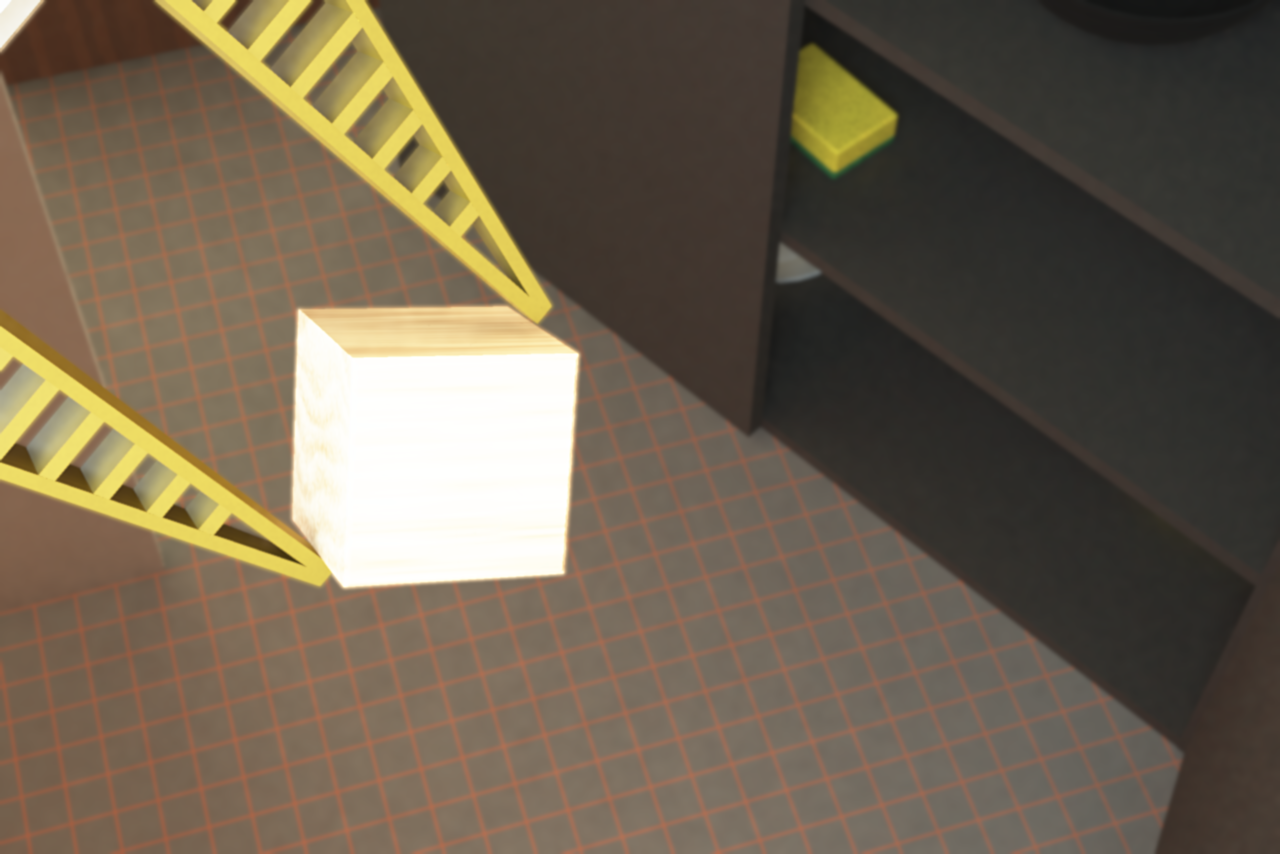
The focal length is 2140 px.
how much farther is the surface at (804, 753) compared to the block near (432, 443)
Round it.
1.1 meters
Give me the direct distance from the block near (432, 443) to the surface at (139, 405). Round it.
1.3 meters
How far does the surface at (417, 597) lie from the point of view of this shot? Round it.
1.5 meters
